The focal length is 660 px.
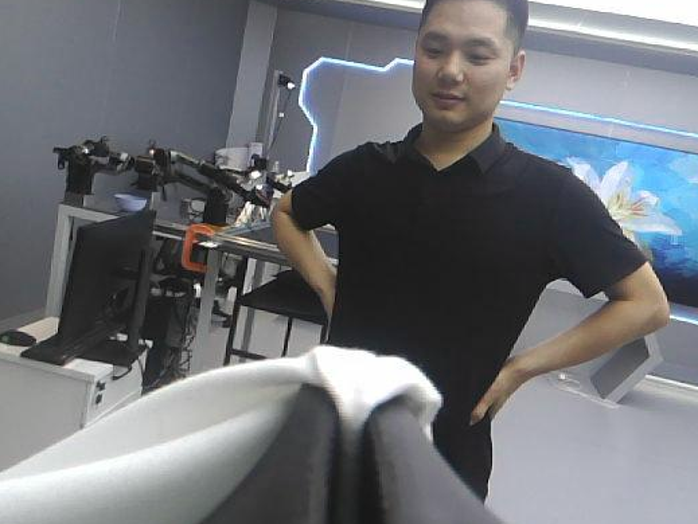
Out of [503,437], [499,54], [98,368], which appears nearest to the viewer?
[499,54]

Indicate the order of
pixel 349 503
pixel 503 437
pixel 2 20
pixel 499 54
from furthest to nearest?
pixel 503 437, pixel 2 20, pixel 499 54, pixel 349 503

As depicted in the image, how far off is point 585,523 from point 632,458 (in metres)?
0.899

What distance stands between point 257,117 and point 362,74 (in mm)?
994

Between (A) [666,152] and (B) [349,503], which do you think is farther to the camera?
(A) [666,152]

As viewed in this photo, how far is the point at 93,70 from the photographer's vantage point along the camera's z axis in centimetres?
379.1

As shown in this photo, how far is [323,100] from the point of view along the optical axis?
5.658 m

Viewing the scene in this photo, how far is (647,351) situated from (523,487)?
1.381 metres

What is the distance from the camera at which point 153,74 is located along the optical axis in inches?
174.91

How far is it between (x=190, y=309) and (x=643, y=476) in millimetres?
2626

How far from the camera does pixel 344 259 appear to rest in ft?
4.082

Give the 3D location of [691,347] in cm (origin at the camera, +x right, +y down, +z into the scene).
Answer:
(241.2, 60.0, 475.5)

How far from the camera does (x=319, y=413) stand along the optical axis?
10.3cm

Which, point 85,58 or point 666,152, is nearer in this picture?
point 85,58

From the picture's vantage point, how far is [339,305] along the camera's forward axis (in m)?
1.275

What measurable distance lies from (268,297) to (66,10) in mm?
1904

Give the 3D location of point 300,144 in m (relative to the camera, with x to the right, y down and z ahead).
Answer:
(-0.413, -1.004, 5.637)

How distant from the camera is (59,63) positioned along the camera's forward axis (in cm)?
349.0

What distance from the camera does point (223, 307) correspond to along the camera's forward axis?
12.501 ft

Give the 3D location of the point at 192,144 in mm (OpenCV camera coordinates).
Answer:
(-1235, -932, 5238)

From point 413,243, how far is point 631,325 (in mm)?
378

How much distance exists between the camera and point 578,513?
3277 millimetres
